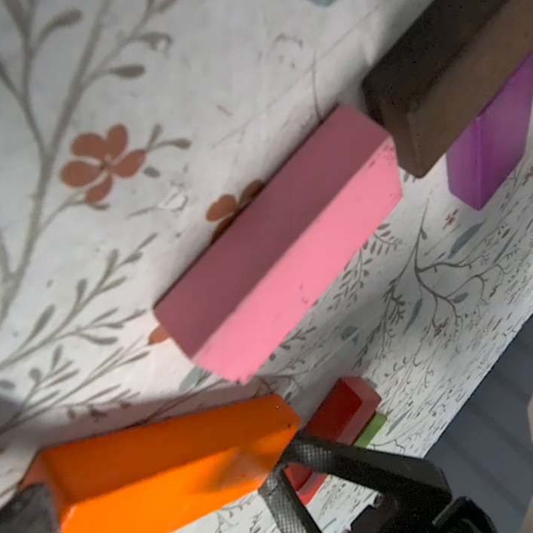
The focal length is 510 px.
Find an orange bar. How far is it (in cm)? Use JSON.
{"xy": [139, 480], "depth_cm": 11.5}
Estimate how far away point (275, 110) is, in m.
0.10
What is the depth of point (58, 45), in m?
0.07
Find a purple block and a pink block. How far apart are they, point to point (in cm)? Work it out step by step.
Purple block: pixel (482, 158), depth: about 16.3 cm
Pink block: pixel (245, 294), depth: about 10.3 cm
Difference across the image: about 7.5 cm
Depth difference = 16.3 - 10.3 = 6.0 cm
Distance = sqrt(difference across the image^2 + depth difference^2) = sqrt(7.5^2 + 6.0^2) = 9.6 cm
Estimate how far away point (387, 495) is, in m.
0.18
